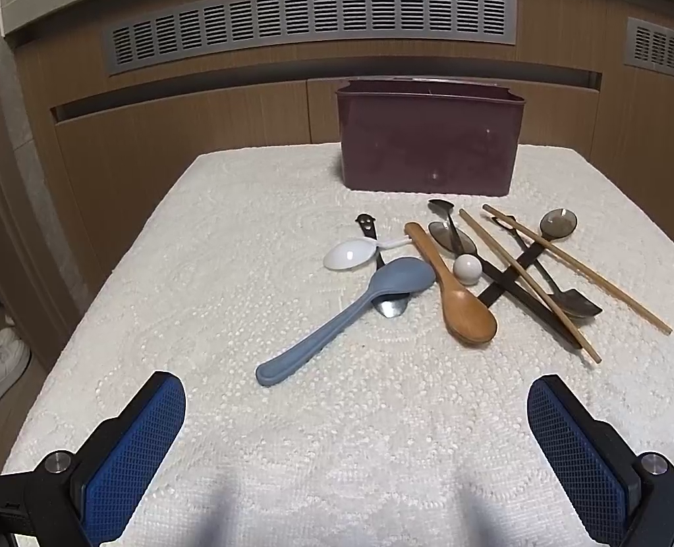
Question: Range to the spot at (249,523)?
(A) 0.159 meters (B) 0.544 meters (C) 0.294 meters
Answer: A

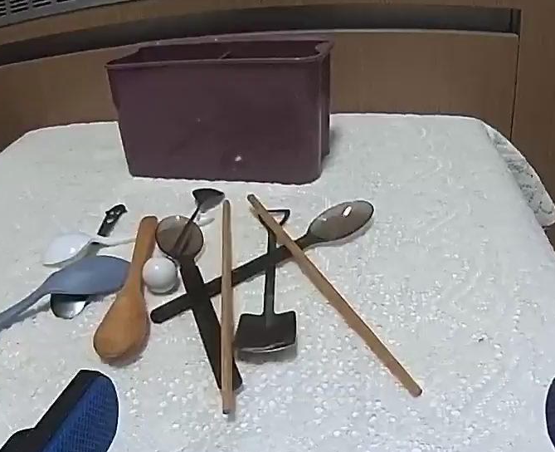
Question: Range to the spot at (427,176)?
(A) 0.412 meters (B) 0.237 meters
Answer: A

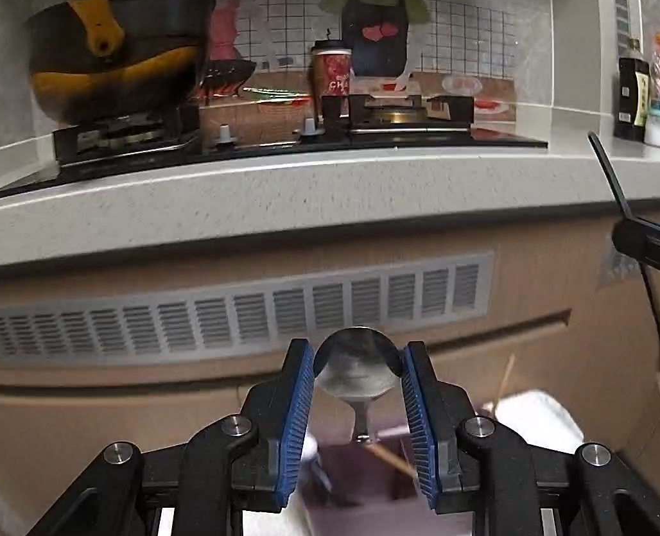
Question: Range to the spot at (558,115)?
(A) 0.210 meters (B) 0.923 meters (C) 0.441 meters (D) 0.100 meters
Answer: B

